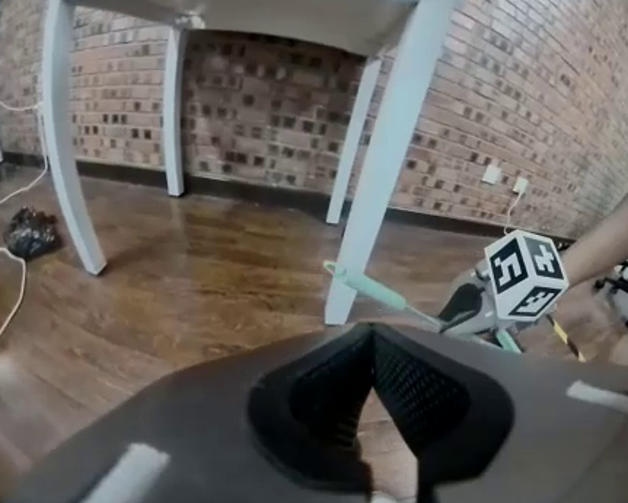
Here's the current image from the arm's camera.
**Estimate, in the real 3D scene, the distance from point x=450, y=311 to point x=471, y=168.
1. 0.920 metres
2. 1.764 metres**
1.

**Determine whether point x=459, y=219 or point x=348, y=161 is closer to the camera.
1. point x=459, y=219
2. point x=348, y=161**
2.

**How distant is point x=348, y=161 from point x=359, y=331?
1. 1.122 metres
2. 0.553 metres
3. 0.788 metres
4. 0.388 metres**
3.

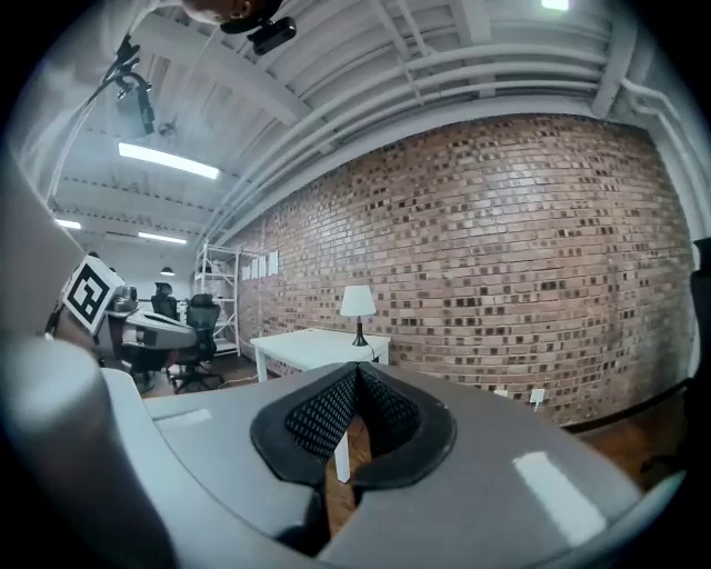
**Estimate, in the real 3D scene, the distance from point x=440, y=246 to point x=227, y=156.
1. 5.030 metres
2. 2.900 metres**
2.

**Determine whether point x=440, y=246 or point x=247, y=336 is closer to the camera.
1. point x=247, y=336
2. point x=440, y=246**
2.

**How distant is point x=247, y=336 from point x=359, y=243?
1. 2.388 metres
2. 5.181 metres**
1.

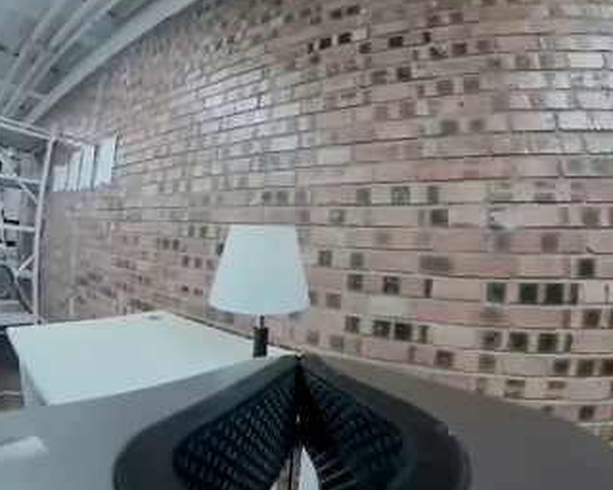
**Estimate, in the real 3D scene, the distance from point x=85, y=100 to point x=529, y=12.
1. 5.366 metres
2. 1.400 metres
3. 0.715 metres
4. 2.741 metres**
4.

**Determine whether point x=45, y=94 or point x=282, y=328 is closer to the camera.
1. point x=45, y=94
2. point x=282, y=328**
2.

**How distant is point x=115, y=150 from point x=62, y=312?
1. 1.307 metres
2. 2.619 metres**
1.

